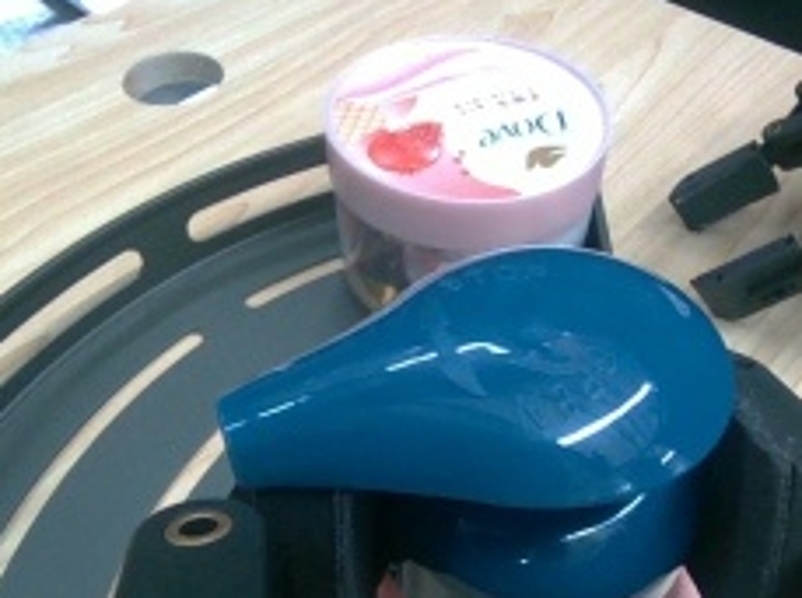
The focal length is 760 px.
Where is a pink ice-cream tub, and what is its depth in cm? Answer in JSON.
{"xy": [467, 117], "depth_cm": 25.1}
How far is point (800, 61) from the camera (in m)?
0.42
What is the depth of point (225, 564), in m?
0.07
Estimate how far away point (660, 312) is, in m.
0.09
